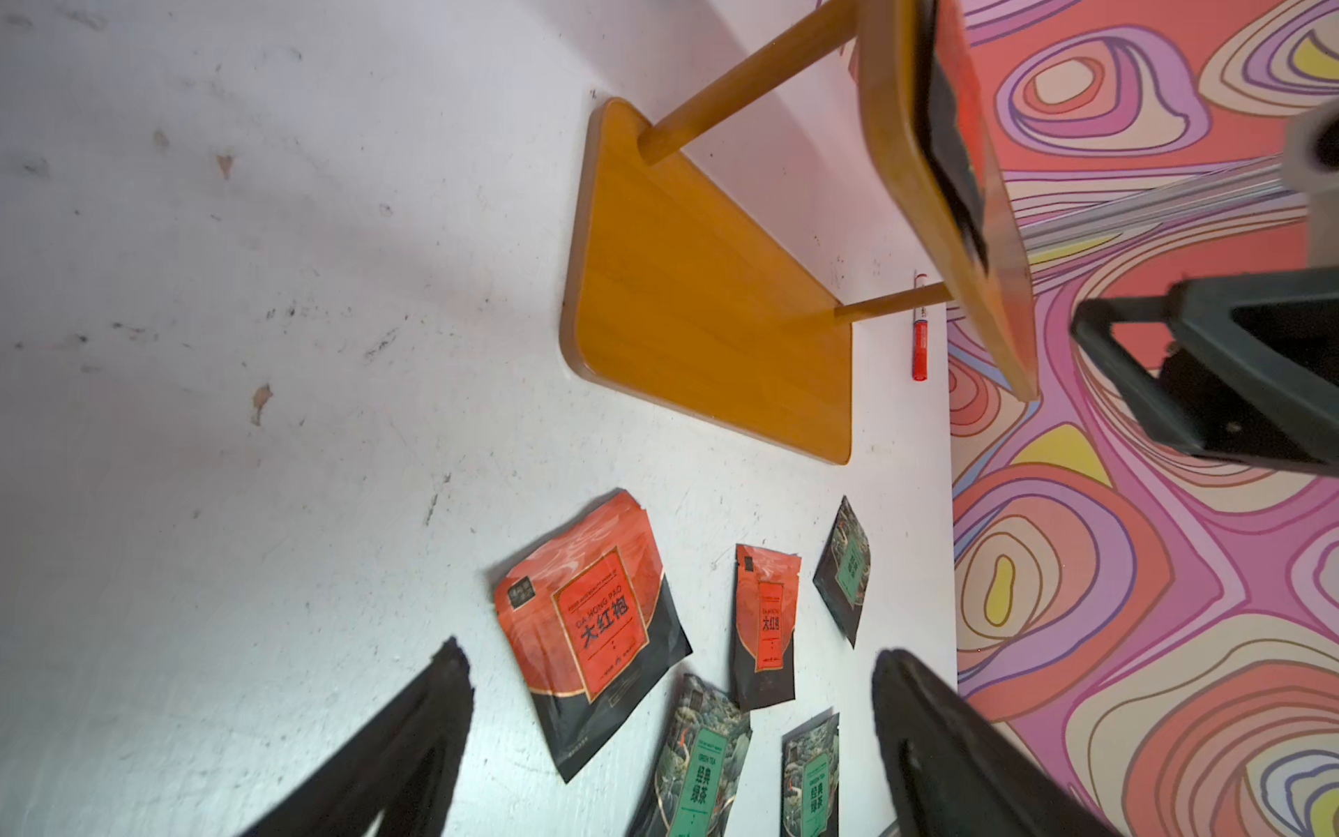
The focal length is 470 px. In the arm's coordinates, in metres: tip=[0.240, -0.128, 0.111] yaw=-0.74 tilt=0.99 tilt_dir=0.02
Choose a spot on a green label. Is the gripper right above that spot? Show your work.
Green label: pixel (694, 809)
Where the gripper would land: (451, 595)
Gap right in the image ≈ 0.125 m
Gap up in the image ≈ -0.116 m
Image right, in the arm's axes = (cos(yaw), sin(yaw)) = (cos(-0.74), sin(-0.74)) = (0.738, -0.674)
Image up, in the arm's axes = (-sin(yaw), cos(yaw)) = (0.674, 0.738)
Move = gap right * image right + gap up * image up = 0.125 * (0.738, -0.674) + (-0.116) * (0.674, 0.738) = (0.014, -0.170) m
Goal = tip + move = (0.240, -0.128) + (0.014, -0.170) = (0.254, -0.298) m
Distance to move = sqrt(0.014^2 + (-0.170)^2) = 0.171 m
Lined up (within 0.02 m)? 0.171 >= 0.02, so no
